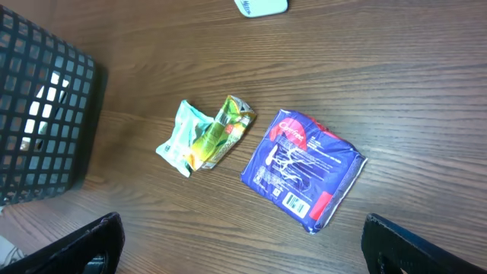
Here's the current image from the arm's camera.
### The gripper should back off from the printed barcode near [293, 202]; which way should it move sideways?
Left

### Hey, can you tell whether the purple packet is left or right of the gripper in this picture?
Right

